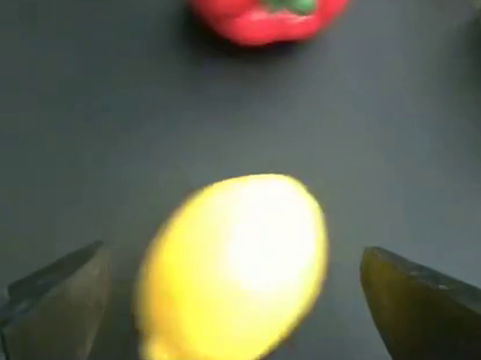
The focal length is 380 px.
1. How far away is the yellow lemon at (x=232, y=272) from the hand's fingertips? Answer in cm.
approx. 0.6 centimeters
